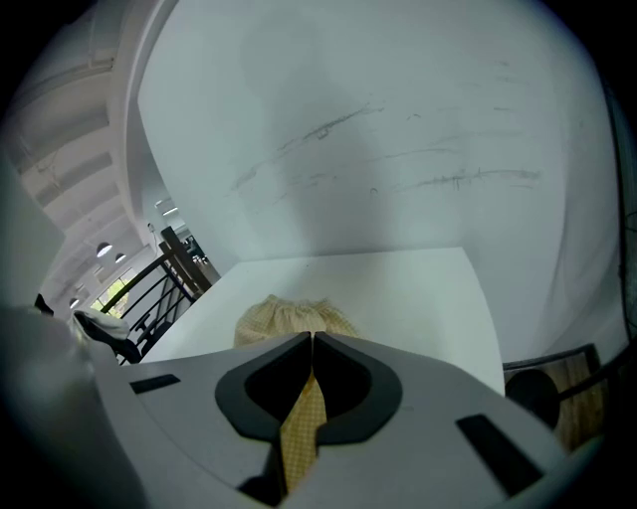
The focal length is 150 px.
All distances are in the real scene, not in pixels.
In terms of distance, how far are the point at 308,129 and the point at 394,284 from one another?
346 millimetres

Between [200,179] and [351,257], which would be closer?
[351,257]

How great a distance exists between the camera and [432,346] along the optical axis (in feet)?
0.457

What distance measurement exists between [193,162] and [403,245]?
30.60 inches

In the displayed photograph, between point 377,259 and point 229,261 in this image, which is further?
point 229,261

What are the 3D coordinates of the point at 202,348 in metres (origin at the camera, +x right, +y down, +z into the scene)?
(-0.270, 0.218, 0.271)

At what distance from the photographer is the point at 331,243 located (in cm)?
38.9

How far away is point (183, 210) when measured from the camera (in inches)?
27.21

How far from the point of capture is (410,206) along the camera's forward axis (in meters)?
0.258

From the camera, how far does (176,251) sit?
1528mm

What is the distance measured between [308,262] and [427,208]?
31.4 cm

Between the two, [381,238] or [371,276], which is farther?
[381,238]

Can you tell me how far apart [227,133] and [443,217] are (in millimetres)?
580

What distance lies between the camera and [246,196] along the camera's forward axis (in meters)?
0.430

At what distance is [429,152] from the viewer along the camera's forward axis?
0.194 metres

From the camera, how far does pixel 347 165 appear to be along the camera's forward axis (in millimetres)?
269

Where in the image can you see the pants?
(290, 319)

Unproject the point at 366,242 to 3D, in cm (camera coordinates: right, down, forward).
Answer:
(11.7, -3.4, 34.3)
